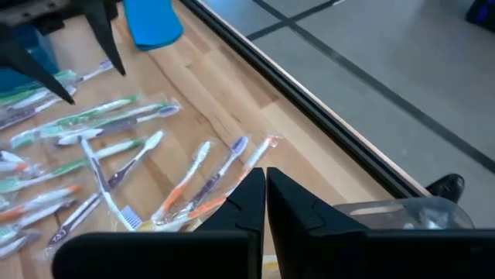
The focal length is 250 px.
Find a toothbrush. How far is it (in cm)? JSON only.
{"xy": [122, 124], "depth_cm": 38.0}
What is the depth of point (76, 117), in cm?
38.7
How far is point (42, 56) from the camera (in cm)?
39.6
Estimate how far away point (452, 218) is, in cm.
23.3
